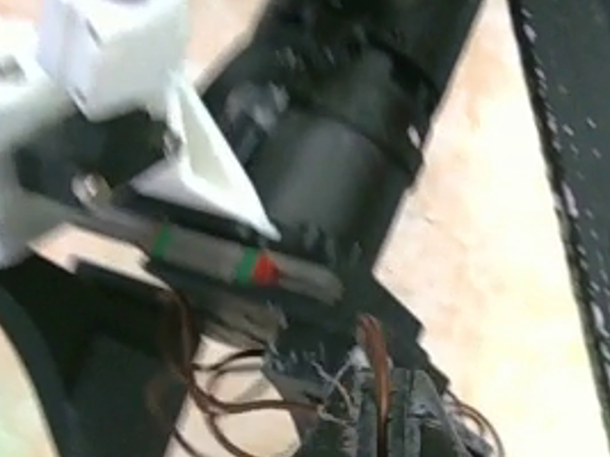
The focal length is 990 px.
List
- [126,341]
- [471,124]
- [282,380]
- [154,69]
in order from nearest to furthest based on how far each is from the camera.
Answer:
1. [154,69]
2. [282,380]
3. [126,341]
4. [471,124]

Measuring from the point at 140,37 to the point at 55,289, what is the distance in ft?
0.373

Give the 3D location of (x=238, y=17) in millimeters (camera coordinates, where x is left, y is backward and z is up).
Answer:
(35, -553, 116)

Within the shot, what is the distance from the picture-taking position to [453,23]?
255 millimetres

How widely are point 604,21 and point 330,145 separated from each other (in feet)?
1.117

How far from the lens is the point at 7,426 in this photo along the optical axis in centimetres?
51.8

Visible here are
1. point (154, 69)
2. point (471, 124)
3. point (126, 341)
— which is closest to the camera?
point (154, 69)

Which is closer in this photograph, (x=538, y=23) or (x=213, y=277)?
(x=213, y=277)

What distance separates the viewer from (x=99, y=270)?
10.86 inches

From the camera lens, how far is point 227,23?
553 mm

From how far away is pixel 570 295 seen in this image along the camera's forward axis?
0.504 m

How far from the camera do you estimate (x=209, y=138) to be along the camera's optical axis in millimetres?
199

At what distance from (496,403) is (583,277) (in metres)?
0.080

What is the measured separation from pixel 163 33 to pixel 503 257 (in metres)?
0.373

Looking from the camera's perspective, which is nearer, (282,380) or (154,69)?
(154,69)

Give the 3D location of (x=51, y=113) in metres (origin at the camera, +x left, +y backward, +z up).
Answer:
(0.043, -0.174, 0.020)

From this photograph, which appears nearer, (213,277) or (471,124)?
(213,277)

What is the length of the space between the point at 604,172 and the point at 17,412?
1.086 feet

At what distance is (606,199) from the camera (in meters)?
0.511

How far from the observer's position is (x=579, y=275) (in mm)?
509

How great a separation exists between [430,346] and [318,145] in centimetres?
28.2

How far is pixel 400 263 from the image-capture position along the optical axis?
20.32 inches

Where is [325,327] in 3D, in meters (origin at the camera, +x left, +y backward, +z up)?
(-0.005, -0.203, -0.021)
